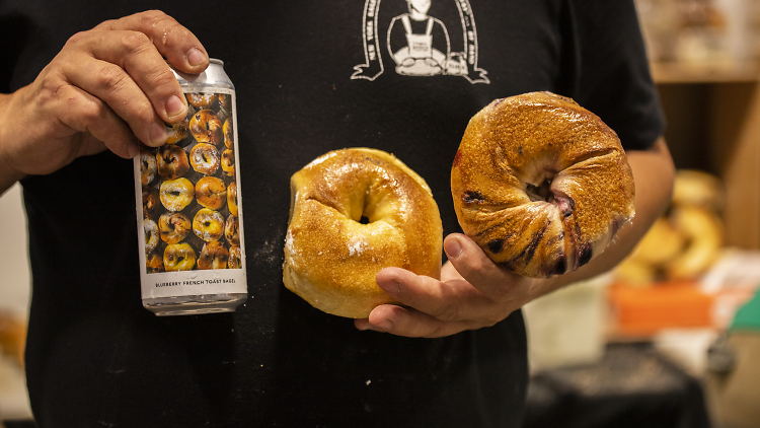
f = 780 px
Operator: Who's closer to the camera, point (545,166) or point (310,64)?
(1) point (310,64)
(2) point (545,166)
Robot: (2) point (545,166)
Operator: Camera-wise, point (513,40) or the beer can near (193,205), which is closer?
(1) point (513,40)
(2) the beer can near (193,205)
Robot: (2) the beer can near (193,205)
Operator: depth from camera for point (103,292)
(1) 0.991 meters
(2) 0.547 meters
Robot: (2) 0.547 meters
